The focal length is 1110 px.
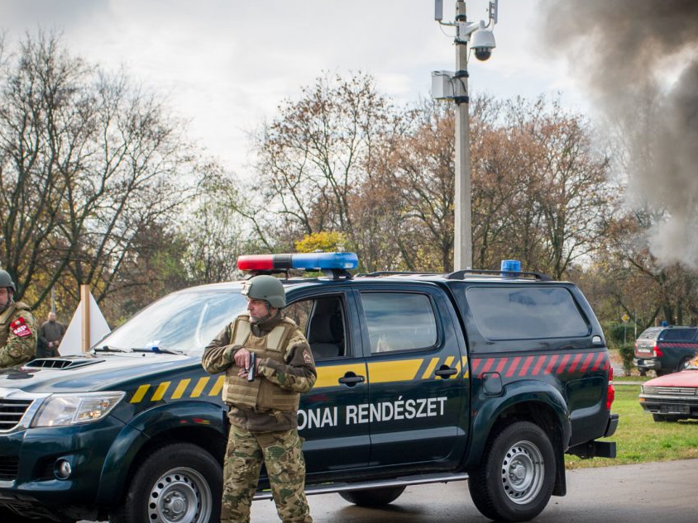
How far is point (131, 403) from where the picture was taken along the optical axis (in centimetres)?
714

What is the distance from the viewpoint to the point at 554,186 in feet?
132

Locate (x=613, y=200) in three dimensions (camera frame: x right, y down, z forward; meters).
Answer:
(10.08, -2.34, 42.10)

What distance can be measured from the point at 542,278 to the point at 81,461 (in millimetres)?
4670

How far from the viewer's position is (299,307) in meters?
8.34

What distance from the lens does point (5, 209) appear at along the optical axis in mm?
42427

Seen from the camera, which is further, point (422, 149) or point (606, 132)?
point (422, 149)

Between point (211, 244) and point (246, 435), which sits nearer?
point (246, 435)

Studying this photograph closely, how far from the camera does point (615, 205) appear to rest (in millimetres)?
42462

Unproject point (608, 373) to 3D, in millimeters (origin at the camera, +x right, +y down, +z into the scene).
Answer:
(2328, 1003, 9900)

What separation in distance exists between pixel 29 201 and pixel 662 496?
116 ft

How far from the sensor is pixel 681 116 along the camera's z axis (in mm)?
25341

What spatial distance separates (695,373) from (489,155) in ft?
70.8

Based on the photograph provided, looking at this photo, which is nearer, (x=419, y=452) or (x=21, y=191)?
(x=419, y=452)

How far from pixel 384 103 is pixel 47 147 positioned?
12671mm

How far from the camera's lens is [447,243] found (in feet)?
130

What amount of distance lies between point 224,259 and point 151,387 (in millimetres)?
46455

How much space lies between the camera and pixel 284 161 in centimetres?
4341

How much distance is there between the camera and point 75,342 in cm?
1196

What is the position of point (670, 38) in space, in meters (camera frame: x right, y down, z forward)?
(7.22, -5.02, 24.76)

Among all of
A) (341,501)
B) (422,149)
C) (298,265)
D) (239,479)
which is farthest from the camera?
(422,149)

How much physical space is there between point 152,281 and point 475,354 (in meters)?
37.9

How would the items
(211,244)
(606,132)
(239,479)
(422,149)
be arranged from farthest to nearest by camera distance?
1. (211,244)
2. (422,149)
3. (606,132)
4. (239,479)
